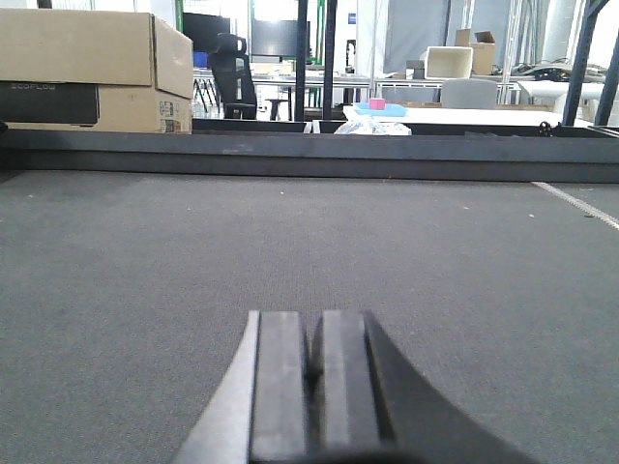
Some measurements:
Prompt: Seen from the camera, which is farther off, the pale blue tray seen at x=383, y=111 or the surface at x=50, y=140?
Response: pale blue tray seen at x=383, y=111

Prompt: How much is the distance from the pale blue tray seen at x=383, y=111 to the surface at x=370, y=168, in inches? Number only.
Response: 51.2

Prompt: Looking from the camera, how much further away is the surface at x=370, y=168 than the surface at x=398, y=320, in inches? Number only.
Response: 18.9

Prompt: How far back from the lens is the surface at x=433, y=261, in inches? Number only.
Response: 22.4

